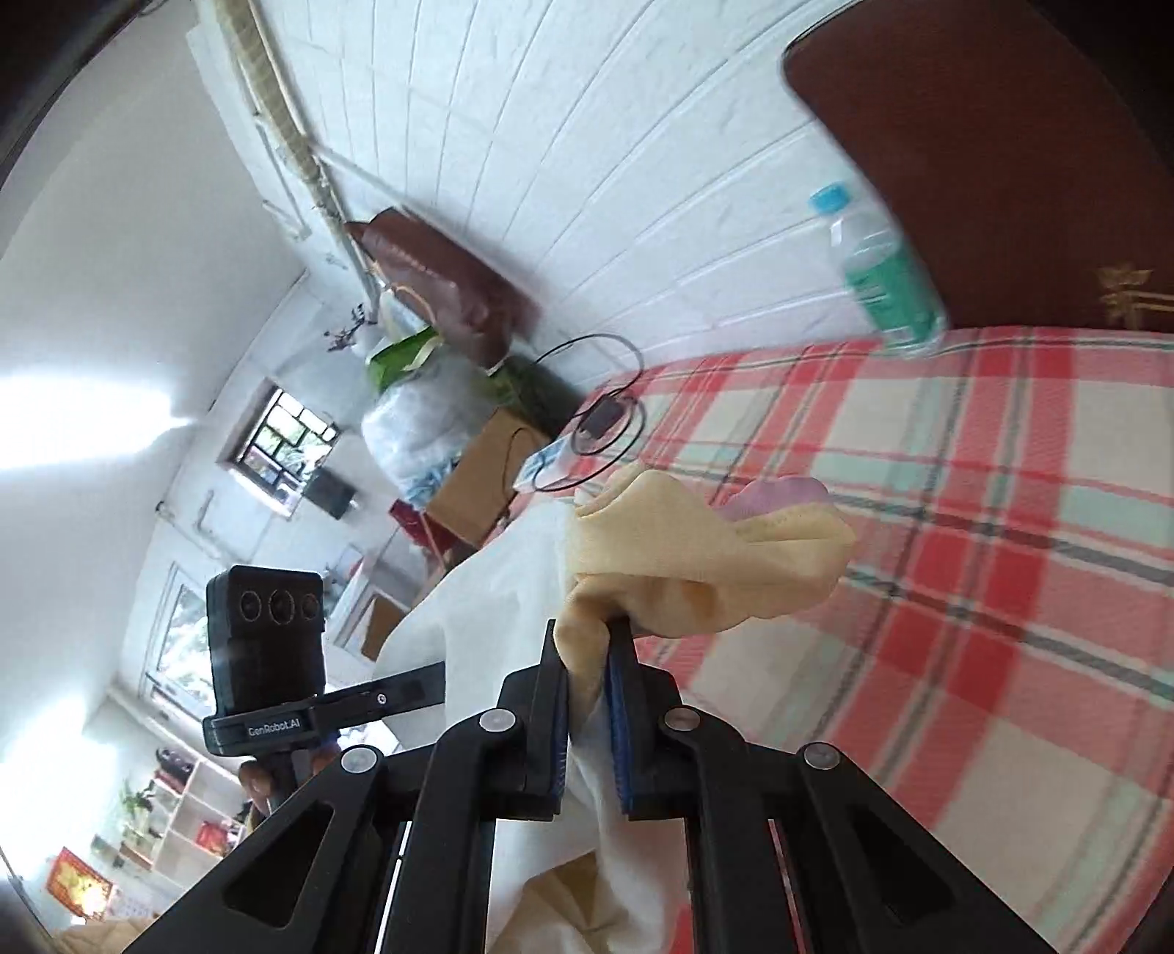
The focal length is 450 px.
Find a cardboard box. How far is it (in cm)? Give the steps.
Pixel: (475, 494)
Edge pixels: (450, 530), (524, 422)
Size in pixels = sqrt((524 - 450)^2 + (530 - 422)^2) = 131 px
Actual size ≈ 34.0 cm
Depth = focal length * actual size / size in pixels = 450 * 34.0 / 131 = 116.8 cm
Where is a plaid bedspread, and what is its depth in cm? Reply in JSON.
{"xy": [976, 581], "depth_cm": 17.4}
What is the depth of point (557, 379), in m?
1.14
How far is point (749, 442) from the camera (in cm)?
42.2
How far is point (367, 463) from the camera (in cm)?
211.2
